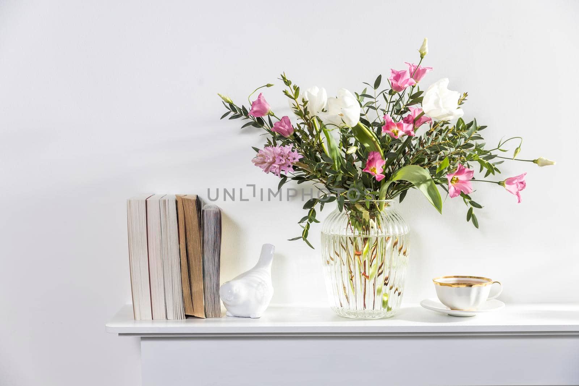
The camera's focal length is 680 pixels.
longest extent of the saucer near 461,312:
6 inches
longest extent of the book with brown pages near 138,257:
8 inches
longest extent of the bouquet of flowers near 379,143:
23 inches
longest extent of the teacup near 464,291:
4 inches
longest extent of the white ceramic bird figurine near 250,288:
6 inches
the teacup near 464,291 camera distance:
45 inches
